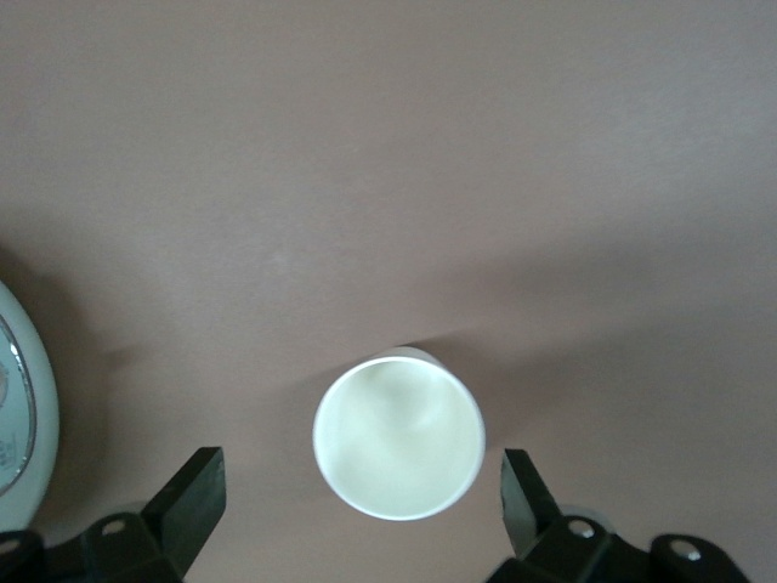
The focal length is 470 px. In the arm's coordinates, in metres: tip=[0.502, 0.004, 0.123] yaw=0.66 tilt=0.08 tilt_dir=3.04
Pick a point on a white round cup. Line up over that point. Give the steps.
White round cup: at (397, 425)
Going straight down, the gripper lands at: (387, 392)
Error right in the picture ~ 0.005 m
Error up in the picture ~ -0.019 m
Picture right, in the arm's axes = (cos(yaw), sin(yaw)) = (cos(0.66), sin(0.66)) = (0.790, 0.613)
Picture up, in the arm's axes = (-sin(yaw), cos(yaw)) = (-0.613, 0.790)
Move = error right * picture right + error up * picture up = 0.005 * (0.790, 0.613) + (-0.019) * (-0.613, 0.790) = (0.016, -0.012) m
New position = tip + move = (0.502, 0.004) + (0.016, -0.012) = (0.518, -0.008) m
Length of the move = sqrt(0.016**2 + (-0.012)**2) = 0.02000 m
Already lined up (within 0.02 m)? 0.02000 >= 0.02, so no
